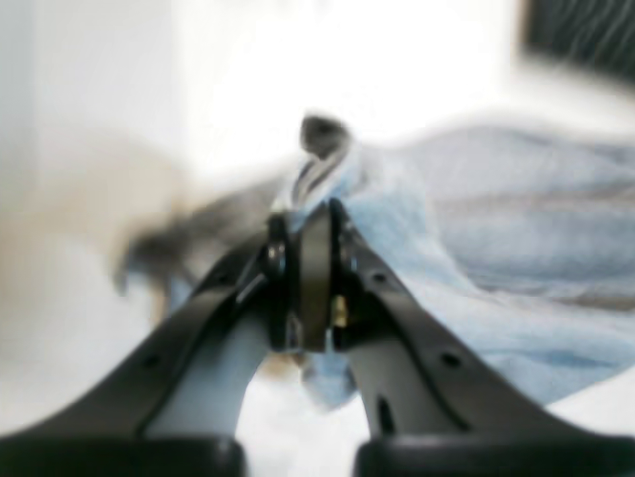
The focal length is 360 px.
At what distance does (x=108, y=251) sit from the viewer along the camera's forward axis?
27.8 centimetres

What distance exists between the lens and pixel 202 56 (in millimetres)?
315

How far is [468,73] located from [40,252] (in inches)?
15.86

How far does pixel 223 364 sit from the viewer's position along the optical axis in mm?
76

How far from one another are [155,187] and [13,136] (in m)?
0.127

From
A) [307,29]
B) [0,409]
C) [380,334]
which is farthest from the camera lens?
[307,29]

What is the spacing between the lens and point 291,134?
312mm

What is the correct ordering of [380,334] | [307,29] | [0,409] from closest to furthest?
[380,334] → [0,409] → [307,29]

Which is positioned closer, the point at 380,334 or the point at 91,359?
the point at 380,334

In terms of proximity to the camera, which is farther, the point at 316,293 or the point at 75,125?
the point at 75,125

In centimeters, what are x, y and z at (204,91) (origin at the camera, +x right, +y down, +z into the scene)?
(-9.8, -12.7, 31.1)

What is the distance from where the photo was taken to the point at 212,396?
0.234 ft

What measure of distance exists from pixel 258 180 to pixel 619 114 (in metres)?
0.349

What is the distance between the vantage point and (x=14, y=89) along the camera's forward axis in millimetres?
294

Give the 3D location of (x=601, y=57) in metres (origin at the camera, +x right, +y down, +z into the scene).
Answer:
(0.277, -0.176, 0.358)

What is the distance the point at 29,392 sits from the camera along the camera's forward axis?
0.827ft

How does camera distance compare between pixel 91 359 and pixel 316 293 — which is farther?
pixel 91 359

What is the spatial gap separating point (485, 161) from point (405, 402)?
287 millimetres

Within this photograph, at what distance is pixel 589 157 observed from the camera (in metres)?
0.317

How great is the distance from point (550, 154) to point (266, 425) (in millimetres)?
321

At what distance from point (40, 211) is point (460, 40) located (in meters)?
0.404

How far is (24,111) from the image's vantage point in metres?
0.292

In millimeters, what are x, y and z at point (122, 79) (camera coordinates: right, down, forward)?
(-169, -137, 304)
